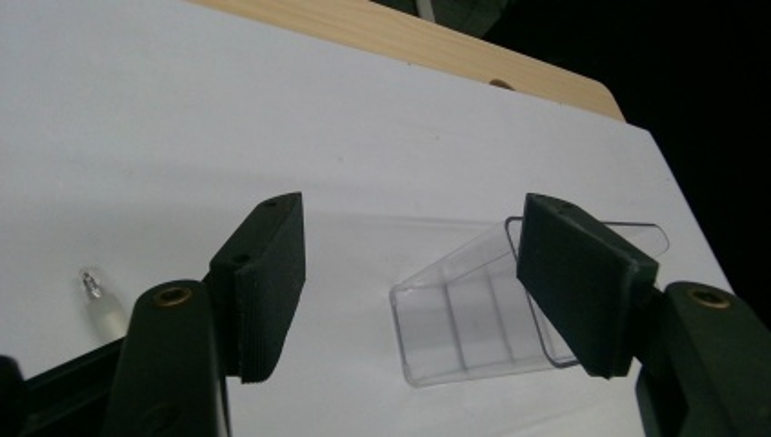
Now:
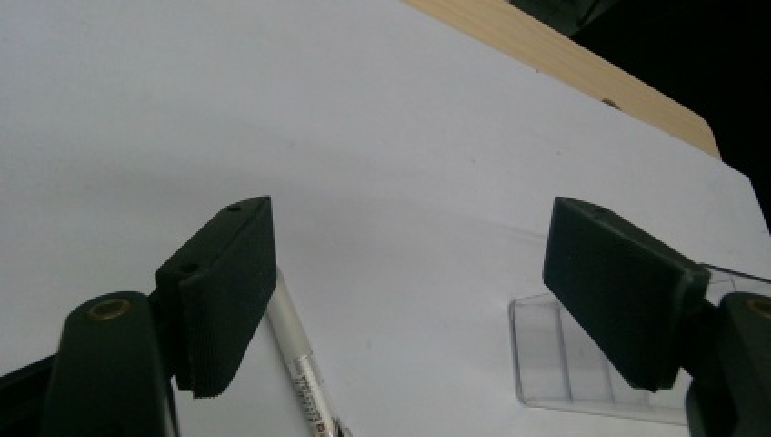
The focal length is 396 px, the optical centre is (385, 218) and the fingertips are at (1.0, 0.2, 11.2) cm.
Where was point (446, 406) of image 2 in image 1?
[324, 403]
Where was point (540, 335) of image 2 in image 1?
[427, 316]
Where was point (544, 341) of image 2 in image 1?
[431, 320]
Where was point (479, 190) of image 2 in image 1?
[349, 186]
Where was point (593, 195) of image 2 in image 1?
[479, 172]
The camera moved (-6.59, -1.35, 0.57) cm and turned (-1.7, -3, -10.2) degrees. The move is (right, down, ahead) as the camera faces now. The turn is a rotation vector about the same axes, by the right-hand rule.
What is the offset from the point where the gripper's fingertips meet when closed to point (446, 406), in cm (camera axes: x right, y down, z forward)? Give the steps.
Match in image 1: (324, 403)
Lens distortion: small
Corrected for the turn = (324, 403) rotated by (1.7, 3, 10.2) degrees = (316, 376)
Disparity in x = 316 - 446 = -130 px
Pixels from centre = 316 - 385 = -69 px
Depth = (focal length * move right - pixels from centre * move ahead) / disparity = (396 * (-6.59) - (-69) * 0.57) / (-130) = (-2609.64 - (-39.33)) / (-130) = -2570.31 / (-130) = 19.8 cm
Right of the camera = (x - centre x) * depth / focal length = (446 - 385) * 19.8 / 396 = 3.0 cm
Down from the camera = (y - centre y) * depth / focal length = (406 - 218) * 19.8 / 396 = 9.4 cm
From the fingertips = (right, down, depth) - fingertips = (3.0, 9.4, 19.8) - (1.0, 0.2, 11.2) = (2.0, 9.2, 8.6) cm
Would the fingertips close on that exact spot? no
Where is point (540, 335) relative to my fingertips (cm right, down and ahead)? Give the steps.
Match in image 1: (427, 316)
Lens distortion: small
Corrected for the turn = (427, 316) rotated by (1.7, 3, 10.2) degrees = (431, 312)
Disparity in x = 431 - 540 = -109 px
Pixels from centre = 431 - 385 = 46 px
Depth = (focal length * move right - pixels from centre * move ahead) / disparity = (396 * (-6.59) - 46 * 0.57) / (-109) = (-2609.64 - 26.22) / (-109) = -2635.86 / (-109) = 24.2 cm
Right of the camera = (x - centre x) * depth / focal length = (540 - 385) * 24.2 / 396 = 9.5 cm
Down from the camera = (y - centre y) * depth / focal length = (335 - 218) * 24.2 / 396 = 7.2 cm
From the fingertips = (right, down, depth) - fingertips = (9.5, 7.2, 24.2) - (1.0, 0.2, 11.2) = (8.5, 7.0, 13.0) cm
Would the fingertips close on that exact spot? no
